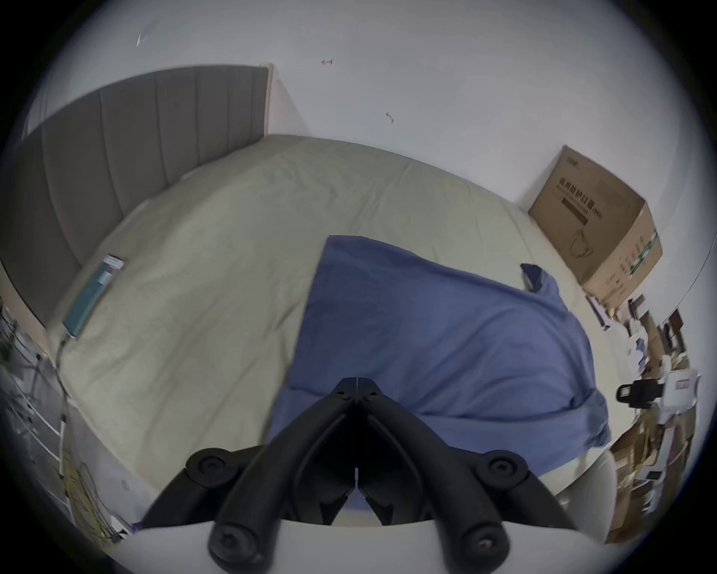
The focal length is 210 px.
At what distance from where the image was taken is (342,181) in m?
0.502

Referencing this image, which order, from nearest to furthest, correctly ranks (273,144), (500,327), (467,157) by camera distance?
1. (500,327)
2. (273,144)
3. (467,157)

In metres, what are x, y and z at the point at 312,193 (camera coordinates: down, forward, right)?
(-0.206, 0.429, -0.101)

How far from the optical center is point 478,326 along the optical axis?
0.909 ft

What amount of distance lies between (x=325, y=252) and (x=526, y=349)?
0.357 m

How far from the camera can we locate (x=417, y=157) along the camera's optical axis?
0.869m

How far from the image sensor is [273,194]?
0.399m

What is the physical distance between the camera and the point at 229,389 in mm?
162

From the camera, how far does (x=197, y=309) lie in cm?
20.4

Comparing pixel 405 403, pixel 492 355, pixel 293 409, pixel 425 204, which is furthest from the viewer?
pixel 425 204

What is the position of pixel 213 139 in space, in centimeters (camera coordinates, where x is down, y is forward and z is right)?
(-49.3, 48.0, -48.2)

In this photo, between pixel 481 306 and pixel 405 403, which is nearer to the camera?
pixel 405 403

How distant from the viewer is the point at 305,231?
33.7 cm

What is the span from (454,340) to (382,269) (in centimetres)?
14.2

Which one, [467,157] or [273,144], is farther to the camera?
[467,157]

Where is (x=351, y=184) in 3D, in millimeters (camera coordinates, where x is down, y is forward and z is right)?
(-264, 500, -18)

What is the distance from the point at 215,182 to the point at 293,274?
387mm

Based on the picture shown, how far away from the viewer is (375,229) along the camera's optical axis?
0.382 meters

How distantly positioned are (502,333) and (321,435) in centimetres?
31.8

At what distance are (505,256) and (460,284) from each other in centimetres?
25.0

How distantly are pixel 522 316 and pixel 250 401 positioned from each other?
1.401ft

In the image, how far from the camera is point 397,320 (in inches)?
10.13

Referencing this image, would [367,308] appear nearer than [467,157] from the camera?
Yes
